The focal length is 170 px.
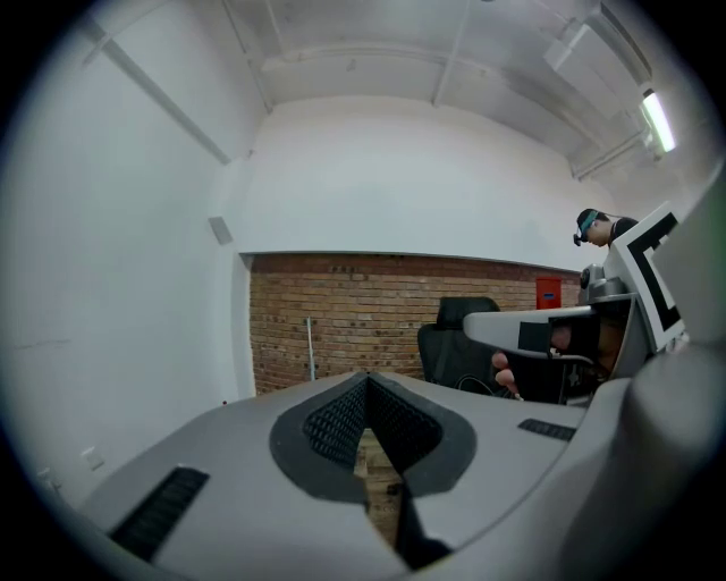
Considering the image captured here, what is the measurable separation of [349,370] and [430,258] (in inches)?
41.46

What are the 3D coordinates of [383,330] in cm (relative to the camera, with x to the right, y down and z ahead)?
(14.8, 30.6, 123.4)

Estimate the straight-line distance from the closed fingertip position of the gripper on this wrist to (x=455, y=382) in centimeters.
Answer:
78.9

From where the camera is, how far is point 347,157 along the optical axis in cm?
112.6

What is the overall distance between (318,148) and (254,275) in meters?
1.164

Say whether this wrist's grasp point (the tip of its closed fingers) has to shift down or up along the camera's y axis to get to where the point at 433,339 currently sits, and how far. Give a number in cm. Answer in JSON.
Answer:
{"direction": "down", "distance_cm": 19.0}

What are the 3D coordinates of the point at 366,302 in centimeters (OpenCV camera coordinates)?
(2.3, 9.7, 124.6)

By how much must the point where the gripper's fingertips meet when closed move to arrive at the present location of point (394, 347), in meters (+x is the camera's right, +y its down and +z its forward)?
(0.217, 0.383, 1.117)

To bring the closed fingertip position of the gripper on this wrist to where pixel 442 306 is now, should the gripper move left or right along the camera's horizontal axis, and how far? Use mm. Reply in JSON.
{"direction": "right", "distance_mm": 376}

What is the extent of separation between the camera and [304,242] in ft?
3.664

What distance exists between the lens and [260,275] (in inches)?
49.90

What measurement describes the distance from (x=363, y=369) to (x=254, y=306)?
100.2 cm

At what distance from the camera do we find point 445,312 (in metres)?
0.778

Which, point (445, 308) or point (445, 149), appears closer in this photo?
point (445, 308)

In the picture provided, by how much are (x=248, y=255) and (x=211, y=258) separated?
299 mm

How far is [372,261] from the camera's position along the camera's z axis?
4.119 feet

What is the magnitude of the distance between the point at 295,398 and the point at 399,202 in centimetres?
126.8

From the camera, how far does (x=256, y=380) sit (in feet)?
4.064

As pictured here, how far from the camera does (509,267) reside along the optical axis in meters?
1.235

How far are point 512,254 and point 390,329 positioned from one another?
1.141 meters

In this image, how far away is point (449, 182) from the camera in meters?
1.114

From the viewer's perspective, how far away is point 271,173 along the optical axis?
1.130m

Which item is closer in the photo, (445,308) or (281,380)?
(445,308)

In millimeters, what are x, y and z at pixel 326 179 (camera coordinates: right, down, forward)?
(-278, -808, 1123)
